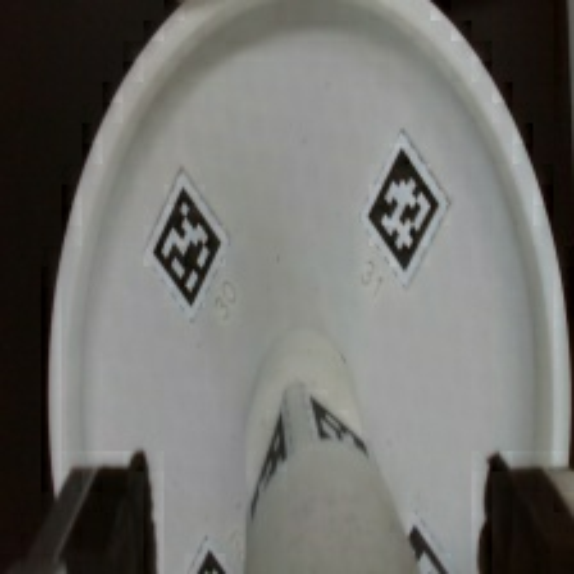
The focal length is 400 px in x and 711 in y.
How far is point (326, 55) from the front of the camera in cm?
15.4

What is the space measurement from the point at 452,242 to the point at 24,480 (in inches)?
7.61

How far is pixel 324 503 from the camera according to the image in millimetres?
90

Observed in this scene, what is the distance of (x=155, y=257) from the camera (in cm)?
16.6

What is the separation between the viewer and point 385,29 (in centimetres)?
15.1

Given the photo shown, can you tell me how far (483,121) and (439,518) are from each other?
3.61 inches

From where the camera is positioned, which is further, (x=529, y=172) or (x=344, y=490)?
(x=529, y=172)

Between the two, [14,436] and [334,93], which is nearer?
[334,93]

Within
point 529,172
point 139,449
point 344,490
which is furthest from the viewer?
point 139,449

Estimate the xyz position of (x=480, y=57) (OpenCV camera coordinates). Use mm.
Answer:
(74, -50, 160)

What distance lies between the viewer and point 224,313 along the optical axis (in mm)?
167

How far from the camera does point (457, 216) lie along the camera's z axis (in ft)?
0.530

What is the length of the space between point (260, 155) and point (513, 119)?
3.97 inches

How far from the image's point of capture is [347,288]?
0.540 ft

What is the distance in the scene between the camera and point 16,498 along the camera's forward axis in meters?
0.181

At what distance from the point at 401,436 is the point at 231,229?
3.35 inches

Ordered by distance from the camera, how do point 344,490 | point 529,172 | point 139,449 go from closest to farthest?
point 344,490 < point 529,172 < point 139,449

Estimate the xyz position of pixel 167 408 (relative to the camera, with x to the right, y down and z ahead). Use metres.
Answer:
(-0.052, 0.030, 0.171)

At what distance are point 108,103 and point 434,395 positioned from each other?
15.0 centimetres

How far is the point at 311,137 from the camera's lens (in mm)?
158

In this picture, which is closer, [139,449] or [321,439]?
[321,439]

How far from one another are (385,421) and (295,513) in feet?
0.284

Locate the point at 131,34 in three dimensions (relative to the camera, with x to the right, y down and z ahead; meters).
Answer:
(-0.064, -0.056, 0.164)
